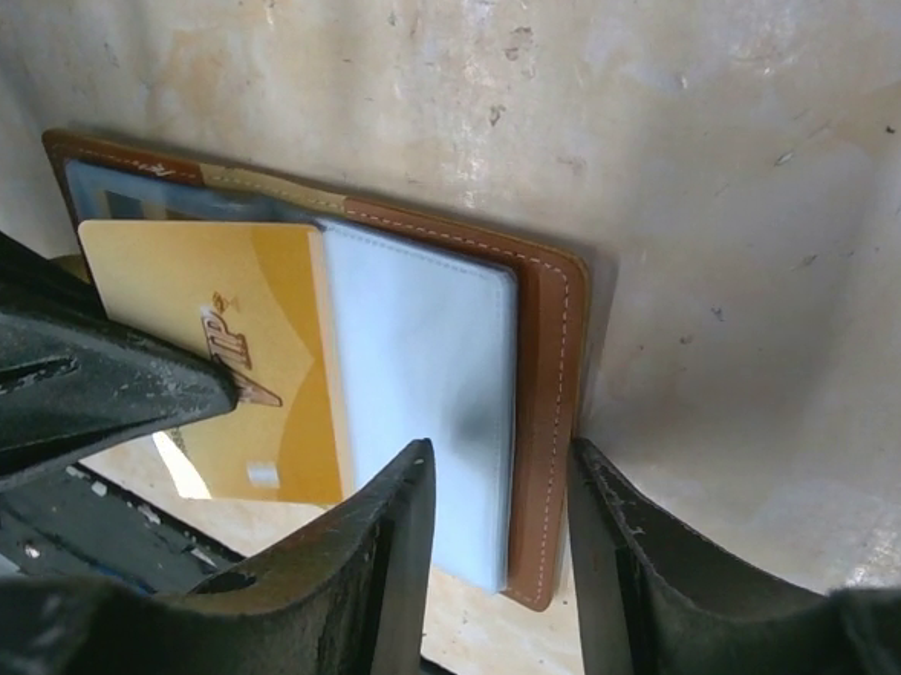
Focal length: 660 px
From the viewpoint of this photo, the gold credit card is 156 mm away.
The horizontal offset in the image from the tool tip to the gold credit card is 68 mm to the left.
